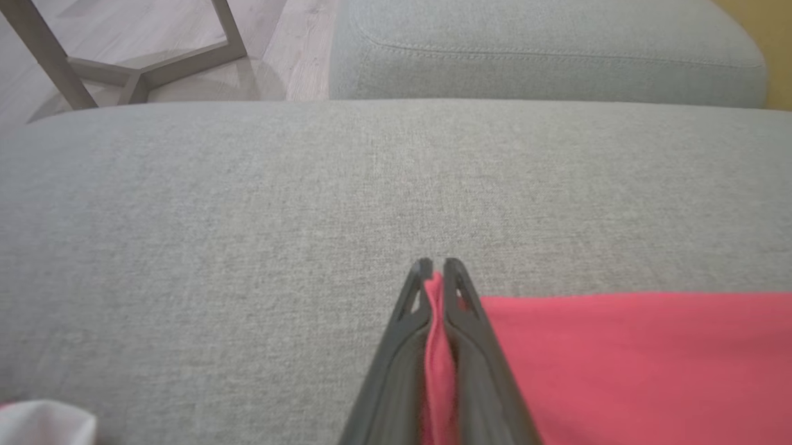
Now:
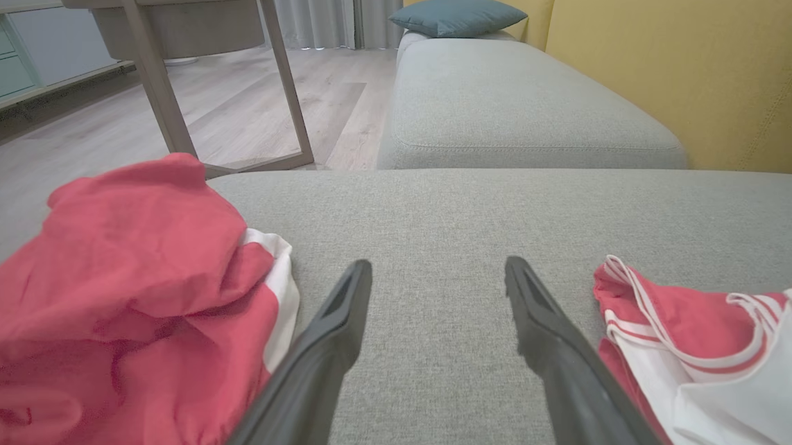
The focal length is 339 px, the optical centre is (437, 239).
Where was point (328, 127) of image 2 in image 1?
[264, 3]
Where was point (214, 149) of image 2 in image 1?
[110, 38]
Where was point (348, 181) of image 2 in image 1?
[265, 141]
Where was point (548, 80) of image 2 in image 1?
out of view
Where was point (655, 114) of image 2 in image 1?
[724, 9]
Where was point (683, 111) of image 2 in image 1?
[771, 8]
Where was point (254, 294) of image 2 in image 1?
out of view
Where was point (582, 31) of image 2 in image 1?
out of view
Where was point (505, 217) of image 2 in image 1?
[612, 257]
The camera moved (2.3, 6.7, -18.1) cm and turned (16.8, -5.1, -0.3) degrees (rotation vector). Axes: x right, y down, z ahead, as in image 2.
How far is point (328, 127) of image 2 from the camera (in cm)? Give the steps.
Match in image 1: (264, 3)
Lens distortion: small
Corrected for the turn = (264, 3) rotated by (-16.8, 5.1, 0.3) degrees = (321, 133)
Shift in x = 321 − 328 = -7 px, too small to triangulate
Depth by eye ≈ 153.1 cm
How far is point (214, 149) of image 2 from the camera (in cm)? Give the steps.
Match in image 1: (110, 38)
Lens distortion: too large to triangulate
Depth by eye ≈ 132.9 cm
